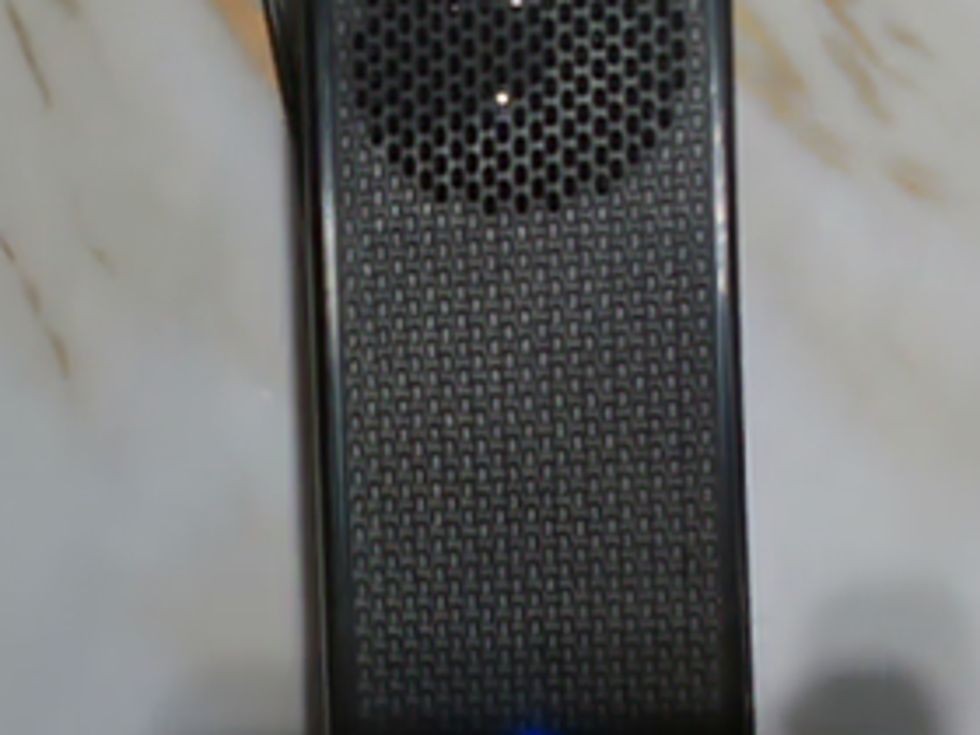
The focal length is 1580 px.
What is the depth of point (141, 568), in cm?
28.0
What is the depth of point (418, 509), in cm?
22.3
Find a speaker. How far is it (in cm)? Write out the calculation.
Pixel: (523, 414)
Endpoints: (307, 377), (737, 363)
Size in the image = √((737 - 307)² + (377 - 363)²) = 430 px
True size ≈ 6.0 cm
Depth = focal length · true size / size in the image = 1580 · 6.0 / 430 = 22.0 cm
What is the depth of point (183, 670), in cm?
28.0
